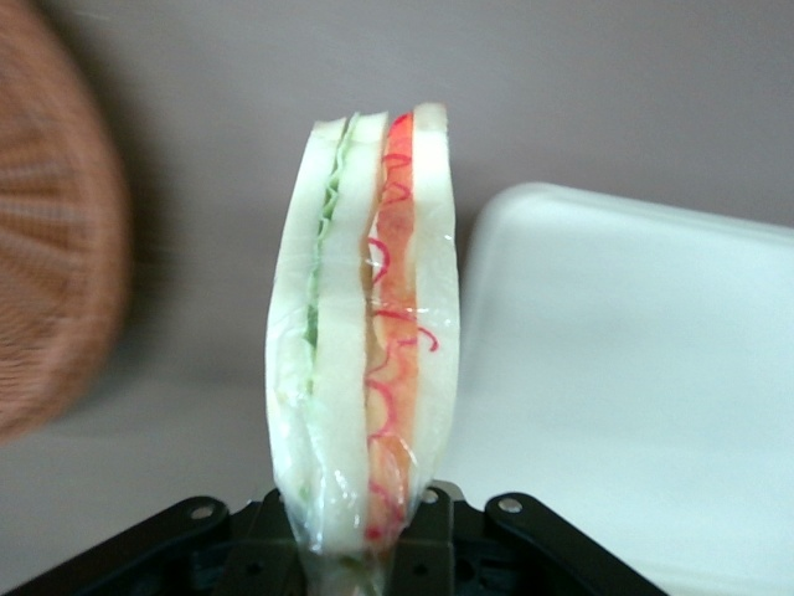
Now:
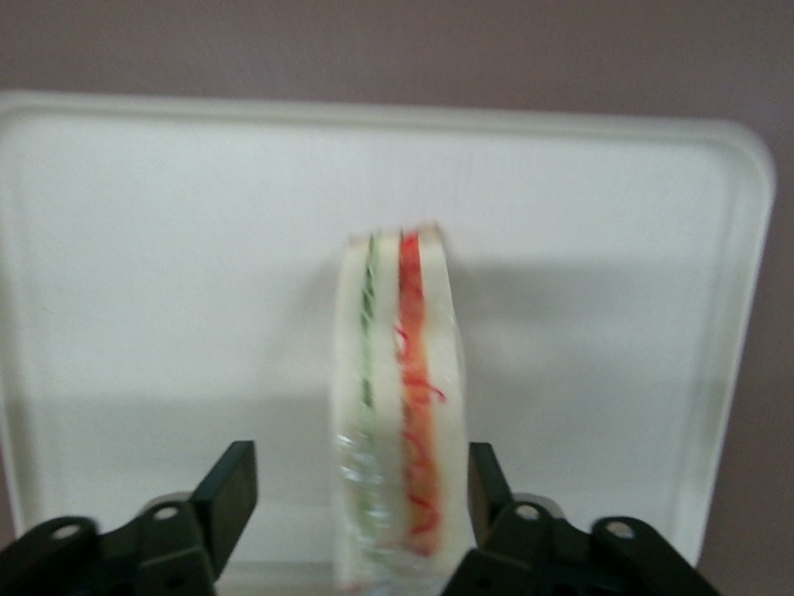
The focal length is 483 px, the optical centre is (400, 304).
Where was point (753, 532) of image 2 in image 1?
out of view
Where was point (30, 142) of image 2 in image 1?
[520, 213]
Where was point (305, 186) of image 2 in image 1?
[723, 277]
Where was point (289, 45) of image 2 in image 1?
[752, 166]
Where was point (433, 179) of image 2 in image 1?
out of view
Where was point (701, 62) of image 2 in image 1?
out of view
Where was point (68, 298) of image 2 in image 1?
[504, 334]
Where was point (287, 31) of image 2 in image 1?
[754, 155]
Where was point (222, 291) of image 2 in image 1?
[627, 346]
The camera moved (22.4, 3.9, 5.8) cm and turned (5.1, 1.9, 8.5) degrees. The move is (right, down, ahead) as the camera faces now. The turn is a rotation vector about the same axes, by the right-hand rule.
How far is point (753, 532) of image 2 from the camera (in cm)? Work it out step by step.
Same point in image 1: out of view, so can't triangulate
Depth ≈ 28.5 cm
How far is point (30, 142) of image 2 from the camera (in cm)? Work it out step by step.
Same point in image 1: (520, 213)
Lens distortion: small
With the camera's turn undone = (520, 213) rotated by (-5.1, -1.9, -8.5) degrees = (490, 242)
Parallax in x = 490 - 30 = 460 px
Pixels from centre = 490 - 400 = 90 px
Depth = (focal length · move right - pixels from centre · move ahead) / parallax = (483 · 22.4 - 90 · 5.8) / 460 = (10819.2 - 522) / 460 = 10297.2 / 460 = 22.4 cm
